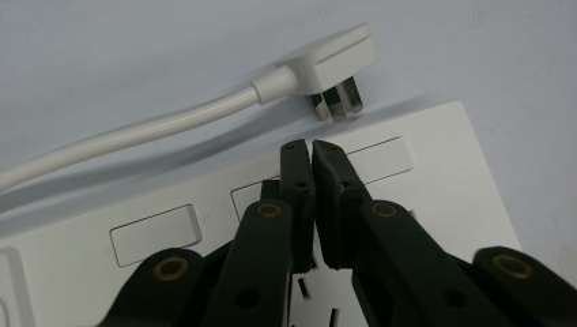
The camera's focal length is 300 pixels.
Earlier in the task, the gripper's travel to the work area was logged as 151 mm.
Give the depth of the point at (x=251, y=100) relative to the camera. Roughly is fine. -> Roughly 0.12 metres from the viewpoint.
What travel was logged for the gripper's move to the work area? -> The logged travel was 151 mm.
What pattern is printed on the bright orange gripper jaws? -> The gripper jaws are black, not orange.
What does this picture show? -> It shows a black gripper above a white power strip, with a white plug and cable lying nearby on a light surface.
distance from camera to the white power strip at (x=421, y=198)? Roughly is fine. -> Depth: 0.12 metres.
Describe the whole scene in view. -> A black robotic gripper with its jaws close together is positioned over a white power strip on a pale surface. A white cable ending in a plug with metal prongs lies behind the strip. Rectangular outlines and dark slots can be seen on the strip's face.
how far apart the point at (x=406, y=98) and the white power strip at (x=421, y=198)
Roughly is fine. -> Just about 0.06 metres.
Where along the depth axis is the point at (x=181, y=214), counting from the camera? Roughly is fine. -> Depth: 0.11 metres.
